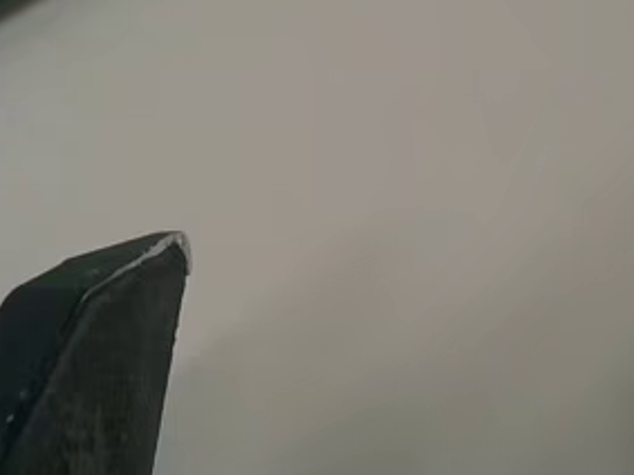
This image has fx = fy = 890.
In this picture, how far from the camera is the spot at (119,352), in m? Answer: That's 0.083 m.
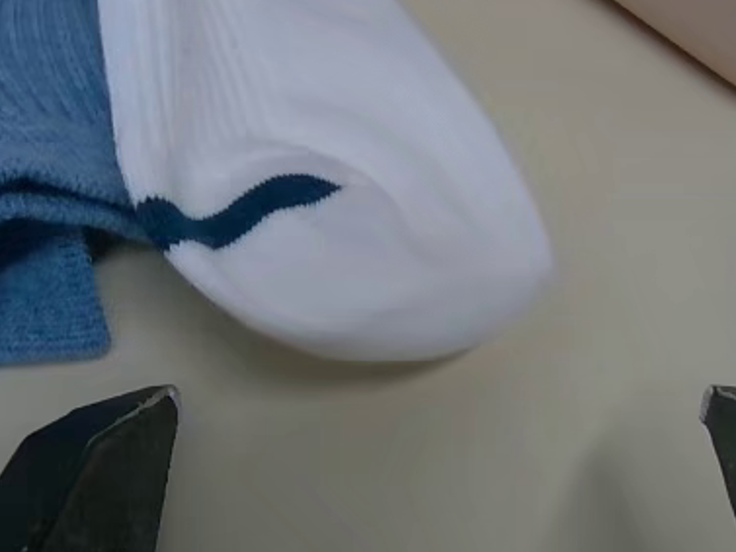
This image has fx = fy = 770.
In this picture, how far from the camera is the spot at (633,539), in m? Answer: That's 0.117 m.
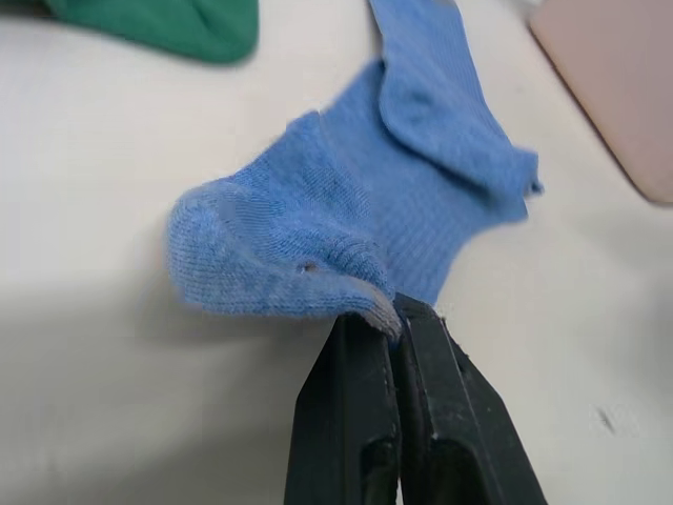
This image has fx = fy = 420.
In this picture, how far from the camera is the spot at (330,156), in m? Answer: That's 0.130 m.
